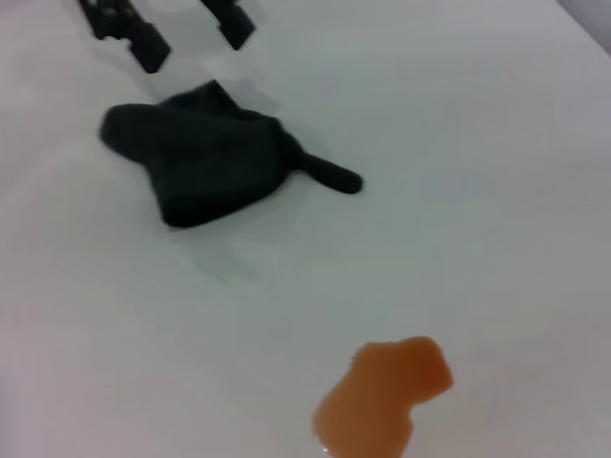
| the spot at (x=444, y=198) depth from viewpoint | 38.7 cm |
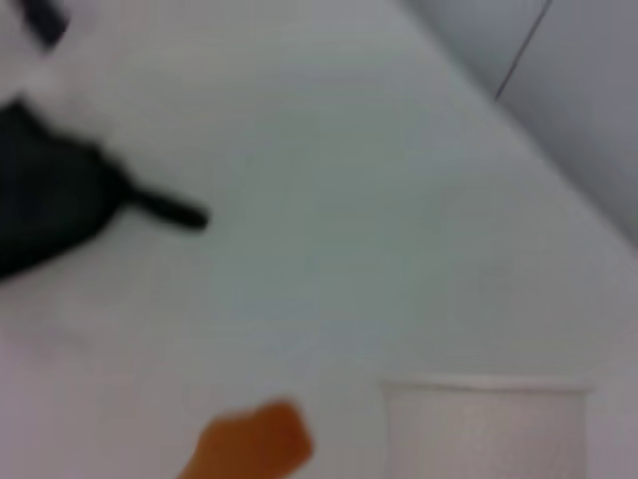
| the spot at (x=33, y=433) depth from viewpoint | 25.0 cm |
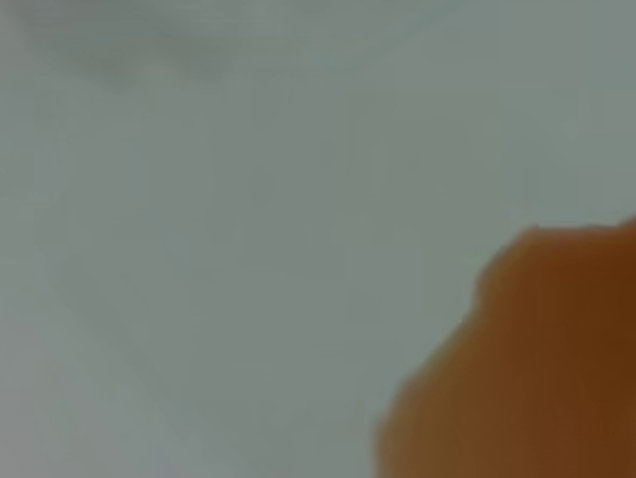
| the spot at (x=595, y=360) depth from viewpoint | 26.1 cm |
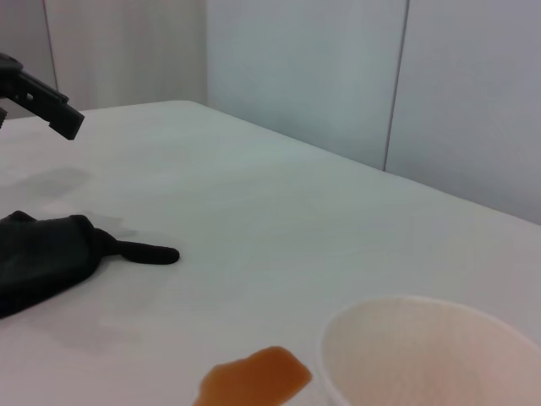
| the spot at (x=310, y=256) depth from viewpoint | 36.7 cm |
